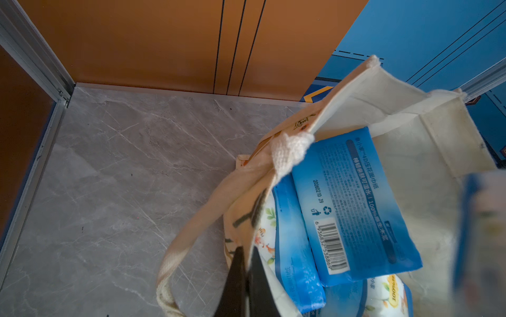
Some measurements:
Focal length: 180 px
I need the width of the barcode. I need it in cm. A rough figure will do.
about 2 centimetres
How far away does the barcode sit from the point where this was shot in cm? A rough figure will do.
about 19 centimetres
